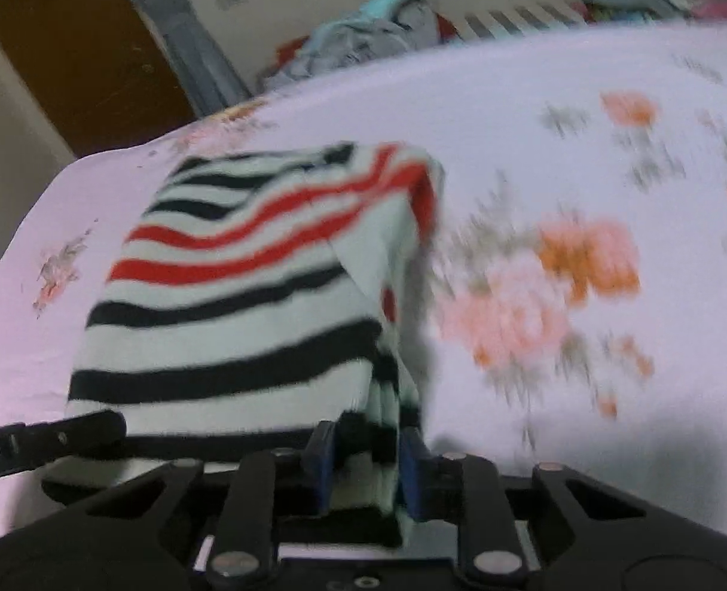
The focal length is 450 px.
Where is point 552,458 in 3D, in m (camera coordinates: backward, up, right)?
(-0.151, -0.061, 0.072)

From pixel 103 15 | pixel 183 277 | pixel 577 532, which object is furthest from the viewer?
pixel 103 15

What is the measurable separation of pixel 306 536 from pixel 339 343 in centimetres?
8.1

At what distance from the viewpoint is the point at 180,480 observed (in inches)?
3.07

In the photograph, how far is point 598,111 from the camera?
29.0 centimetres

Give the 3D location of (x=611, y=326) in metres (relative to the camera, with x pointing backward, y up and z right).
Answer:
(-0.176, -0.012, 0.110)

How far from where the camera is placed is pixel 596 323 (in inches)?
7.05

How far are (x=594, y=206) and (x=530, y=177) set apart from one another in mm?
49

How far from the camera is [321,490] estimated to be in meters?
0.091

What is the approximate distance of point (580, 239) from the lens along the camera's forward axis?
0.215 meters

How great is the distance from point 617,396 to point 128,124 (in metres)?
2.188

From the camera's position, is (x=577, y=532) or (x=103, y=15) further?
(x=103, y=15)

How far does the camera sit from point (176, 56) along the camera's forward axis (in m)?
1.495

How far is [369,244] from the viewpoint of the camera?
0.219m

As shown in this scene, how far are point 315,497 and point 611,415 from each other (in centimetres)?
12.6

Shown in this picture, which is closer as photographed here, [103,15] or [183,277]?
[183,277]

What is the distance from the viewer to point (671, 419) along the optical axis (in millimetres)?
139

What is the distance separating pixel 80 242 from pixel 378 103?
372mm

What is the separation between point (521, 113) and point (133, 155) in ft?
1.719

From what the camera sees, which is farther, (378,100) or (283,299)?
(378,100)

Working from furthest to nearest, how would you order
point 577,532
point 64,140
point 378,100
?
point 64,140, point 378,100, point 577,532

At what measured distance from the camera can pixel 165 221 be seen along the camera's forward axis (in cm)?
28.5

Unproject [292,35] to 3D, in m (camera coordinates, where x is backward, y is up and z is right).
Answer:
(-1.570, 1.061, -0.291)
